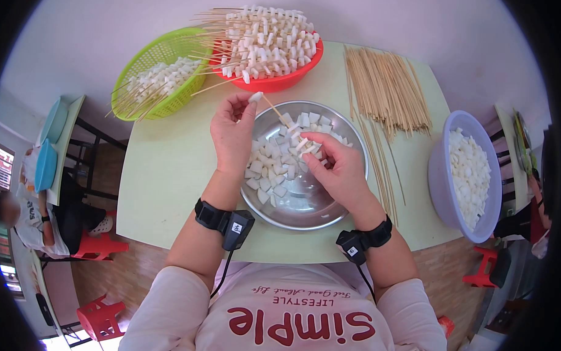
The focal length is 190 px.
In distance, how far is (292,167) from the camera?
1.156 feet

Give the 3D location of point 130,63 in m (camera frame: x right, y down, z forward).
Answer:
(-0.426, -0.324, 0.334)

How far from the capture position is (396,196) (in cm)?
34.5

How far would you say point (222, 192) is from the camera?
270mm

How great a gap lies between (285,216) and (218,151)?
0.164 metres

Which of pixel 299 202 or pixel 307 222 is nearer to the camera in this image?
pixel 307 222

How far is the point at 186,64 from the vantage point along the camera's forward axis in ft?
1.183

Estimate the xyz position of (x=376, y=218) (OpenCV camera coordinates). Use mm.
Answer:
(150, 66, 258)

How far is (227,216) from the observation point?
0.922 ft

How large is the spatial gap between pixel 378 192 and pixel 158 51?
70.9cm

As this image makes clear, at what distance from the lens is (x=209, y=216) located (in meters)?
0.266

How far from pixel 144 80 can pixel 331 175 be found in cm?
44.7

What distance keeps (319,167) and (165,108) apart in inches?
13.68

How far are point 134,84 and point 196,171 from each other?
0.338 m

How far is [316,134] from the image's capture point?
26.7cm

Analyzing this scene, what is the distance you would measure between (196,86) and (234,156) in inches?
9.83

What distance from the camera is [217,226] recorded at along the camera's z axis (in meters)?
0.277

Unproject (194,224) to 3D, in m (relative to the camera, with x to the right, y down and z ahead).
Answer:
(-0.136, 0.079, 0.270)

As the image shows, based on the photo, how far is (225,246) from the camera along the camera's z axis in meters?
0.276
